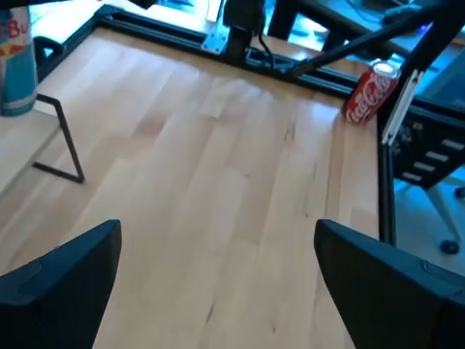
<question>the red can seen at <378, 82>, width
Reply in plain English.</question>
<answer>To fit around the red can seen at <378, 82>, the fingers should spread 59 mm.</answer>
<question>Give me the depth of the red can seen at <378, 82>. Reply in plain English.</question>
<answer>The red can seen at <378, 82> appears at a camera distance of 595 mm.</answer>
